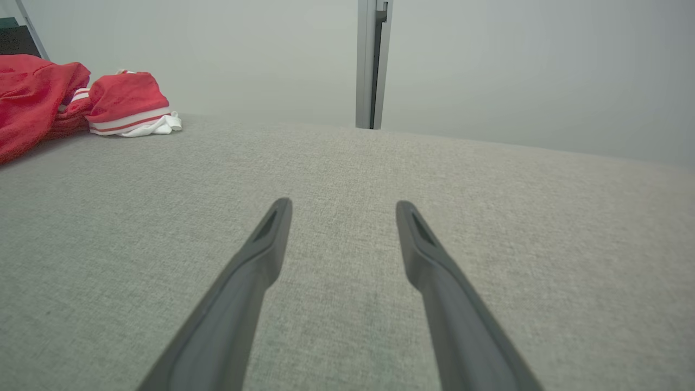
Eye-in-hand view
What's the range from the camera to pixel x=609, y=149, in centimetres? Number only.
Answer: 51.6
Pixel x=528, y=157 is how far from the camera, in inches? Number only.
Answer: 11.3
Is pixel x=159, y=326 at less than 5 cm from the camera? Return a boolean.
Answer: false
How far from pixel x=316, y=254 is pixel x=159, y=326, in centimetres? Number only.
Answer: 8.6
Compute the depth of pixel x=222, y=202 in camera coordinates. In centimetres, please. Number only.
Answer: 20.3
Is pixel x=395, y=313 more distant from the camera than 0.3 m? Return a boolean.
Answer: false
